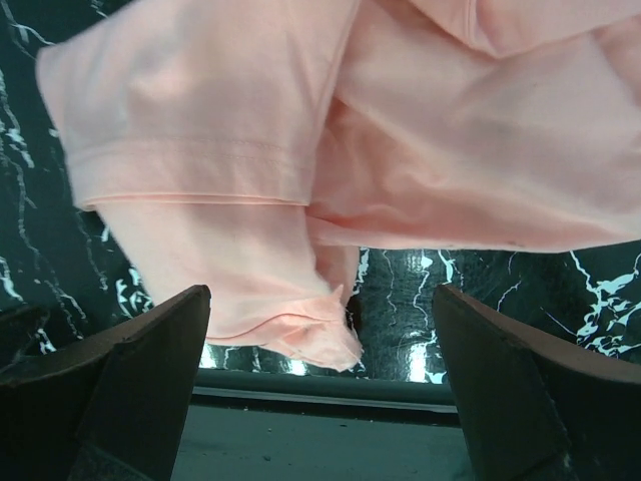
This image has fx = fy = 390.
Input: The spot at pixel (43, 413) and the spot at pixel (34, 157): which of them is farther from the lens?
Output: the spot at pixel (34, 157)
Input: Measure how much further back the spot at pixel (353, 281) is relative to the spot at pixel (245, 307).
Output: approximately 4.1 cm
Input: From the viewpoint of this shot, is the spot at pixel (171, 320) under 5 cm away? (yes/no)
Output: no
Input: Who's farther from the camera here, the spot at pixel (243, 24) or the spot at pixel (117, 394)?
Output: the spot at pixel (243, 24)
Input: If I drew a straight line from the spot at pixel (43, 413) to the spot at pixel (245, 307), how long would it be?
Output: approximately 15.3 cm
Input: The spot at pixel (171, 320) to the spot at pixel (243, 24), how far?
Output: approximately 12.8 cm
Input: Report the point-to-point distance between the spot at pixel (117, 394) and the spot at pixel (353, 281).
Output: approximately 18.3 cm
